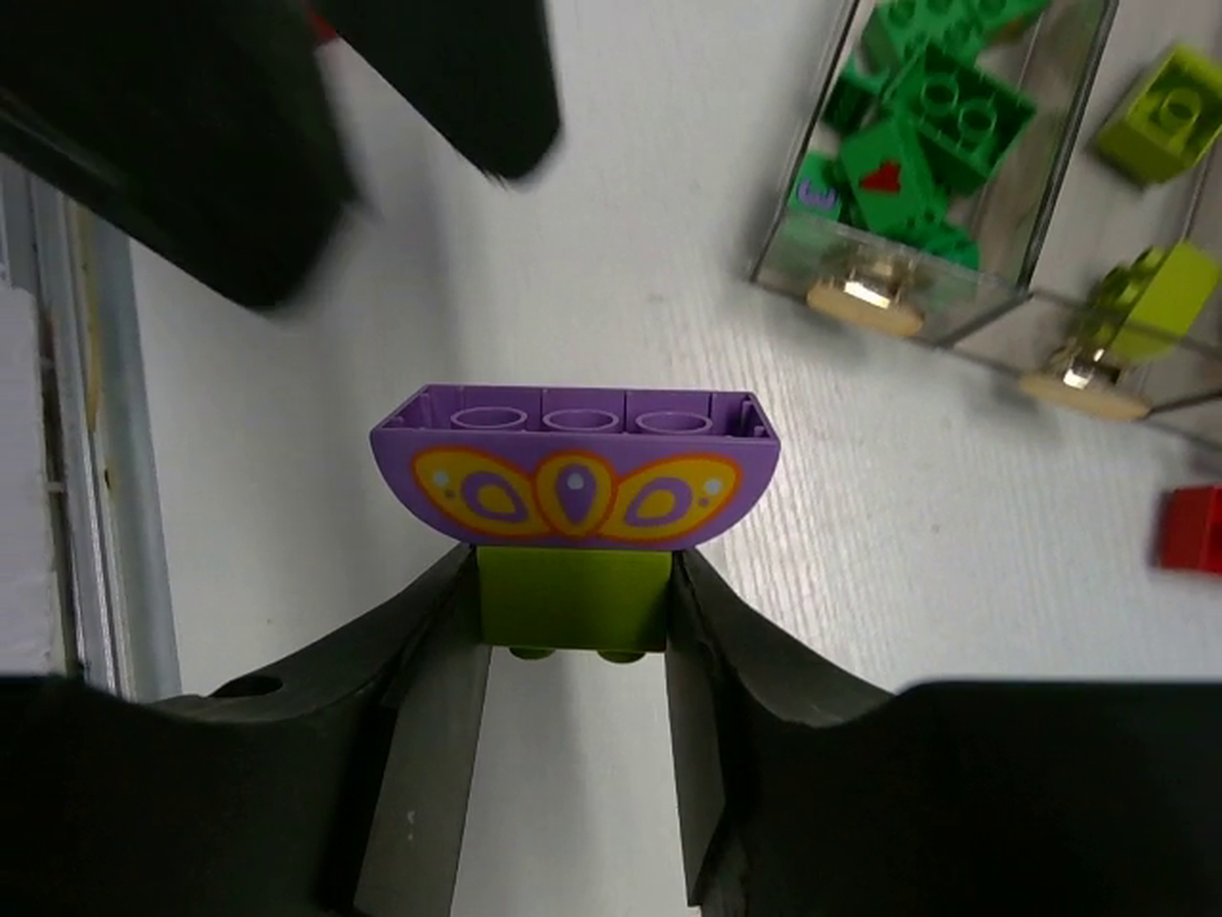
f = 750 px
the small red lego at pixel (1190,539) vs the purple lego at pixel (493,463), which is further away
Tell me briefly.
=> The small red lego is further away.
